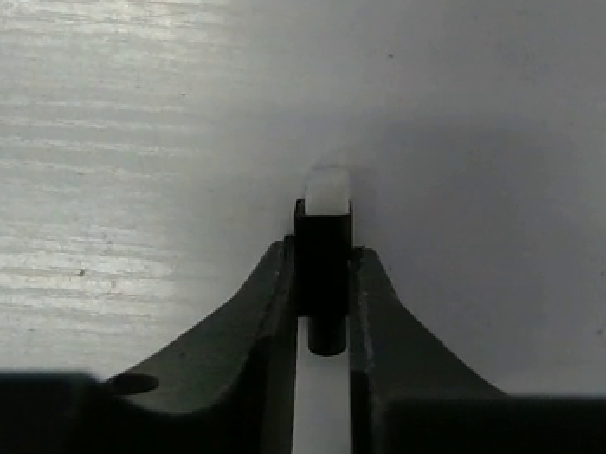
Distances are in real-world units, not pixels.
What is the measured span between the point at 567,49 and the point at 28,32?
0.112 m

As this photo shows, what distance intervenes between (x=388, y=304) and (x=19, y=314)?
0.091m

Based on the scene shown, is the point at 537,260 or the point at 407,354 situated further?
the point at 537,260

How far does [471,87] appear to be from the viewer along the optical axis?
0.467 ft

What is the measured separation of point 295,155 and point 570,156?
0.062 meters

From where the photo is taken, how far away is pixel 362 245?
0.153 metres

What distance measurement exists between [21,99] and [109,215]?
1.17 inches

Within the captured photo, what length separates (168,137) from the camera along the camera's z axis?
14.5cm

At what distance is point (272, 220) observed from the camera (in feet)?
0.495

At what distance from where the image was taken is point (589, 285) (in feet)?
0.515

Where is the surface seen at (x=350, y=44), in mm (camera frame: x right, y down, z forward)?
(10, -38, 139)

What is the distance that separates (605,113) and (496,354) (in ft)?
0.203

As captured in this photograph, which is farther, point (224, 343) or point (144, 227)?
point (144, 227)

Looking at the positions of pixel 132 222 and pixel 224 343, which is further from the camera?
pixel 132 222

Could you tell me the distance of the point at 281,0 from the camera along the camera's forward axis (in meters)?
0.136

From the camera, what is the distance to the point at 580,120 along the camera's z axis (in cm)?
14.5

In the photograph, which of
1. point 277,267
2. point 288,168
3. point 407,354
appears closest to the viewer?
point 407,354

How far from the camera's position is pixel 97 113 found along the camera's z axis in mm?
143

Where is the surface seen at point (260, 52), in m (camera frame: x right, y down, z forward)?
(-0.009, -0.036, 0.140)

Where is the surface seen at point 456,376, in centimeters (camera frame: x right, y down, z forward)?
(1.8, 1.7, 7.8)

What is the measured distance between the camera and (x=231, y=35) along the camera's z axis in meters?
0.138

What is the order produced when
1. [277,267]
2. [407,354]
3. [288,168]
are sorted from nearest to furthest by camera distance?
[407,354] < [277,267] < [288,168]

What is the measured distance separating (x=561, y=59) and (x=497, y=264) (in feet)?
0.158
